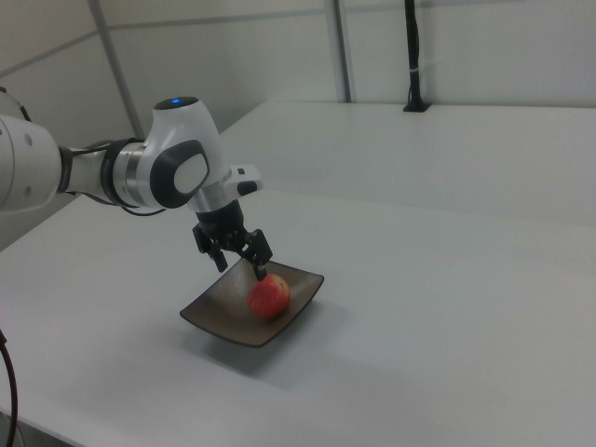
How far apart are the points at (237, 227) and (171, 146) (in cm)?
20.6
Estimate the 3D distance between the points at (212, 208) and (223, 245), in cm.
10.9
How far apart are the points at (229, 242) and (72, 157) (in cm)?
29.8
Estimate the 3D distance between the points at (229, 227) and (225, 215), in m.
0.024
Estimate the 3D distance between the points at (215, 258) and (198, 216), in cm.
12.8
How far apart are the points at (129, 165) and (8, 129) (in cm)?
21.8
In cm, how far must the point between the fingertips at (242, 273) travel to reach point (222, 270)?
4.4
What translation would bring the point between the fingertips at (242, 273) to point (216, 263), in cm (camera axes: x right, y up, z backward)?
-4.9, 1.9, -0.3
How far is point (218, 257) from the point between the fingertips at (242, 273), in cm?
5.4
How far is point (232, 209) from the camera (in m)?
0.937
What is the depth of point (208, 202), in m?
0.902
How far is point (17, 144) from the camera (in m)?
0.585
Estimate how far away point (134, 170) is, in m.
0.792
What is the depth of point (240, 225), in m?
0.959
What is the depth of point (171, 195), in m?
0.796
